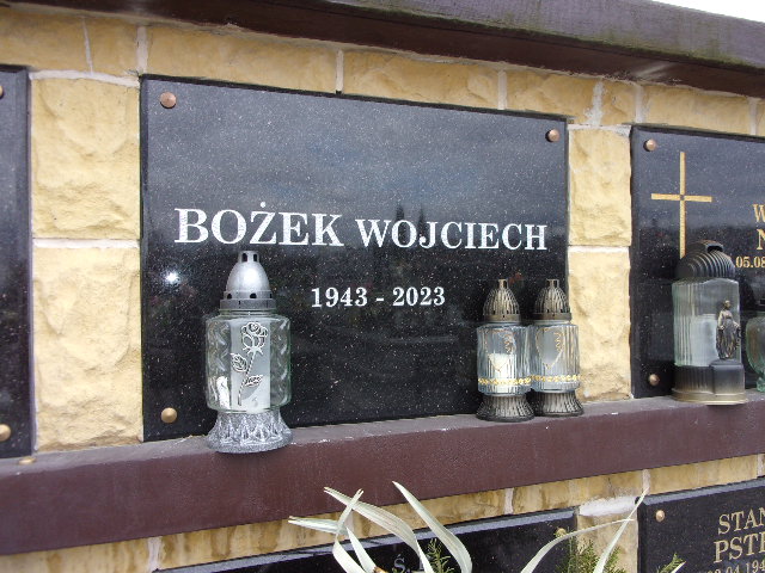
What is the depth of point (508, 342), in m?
1.015
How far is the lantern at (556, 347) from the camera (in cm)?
109.8
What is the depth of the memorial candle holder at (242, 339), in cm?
90.6
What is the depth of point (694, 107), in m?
1.268
